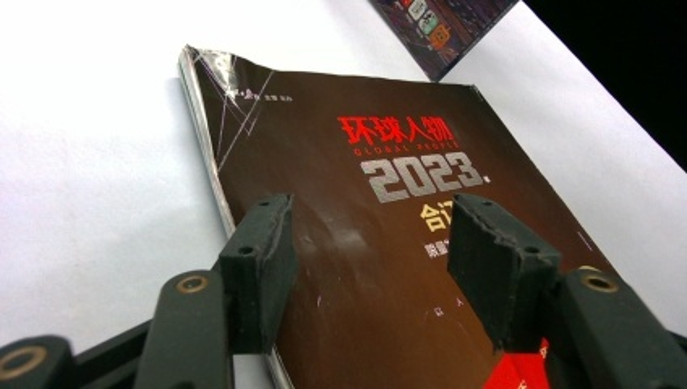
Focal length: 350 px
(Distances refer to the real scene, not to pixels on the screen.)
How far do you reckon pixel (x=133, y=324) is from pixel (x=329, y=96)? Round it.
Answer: about 5 inches
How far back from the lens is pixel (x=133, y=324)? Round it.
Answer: about 4 inches
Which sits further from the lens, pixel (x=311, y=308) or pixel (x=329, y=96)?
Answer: pixel (x=329, y=96)
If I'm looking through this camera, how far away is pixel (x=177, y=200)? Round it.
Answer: about 5 inches
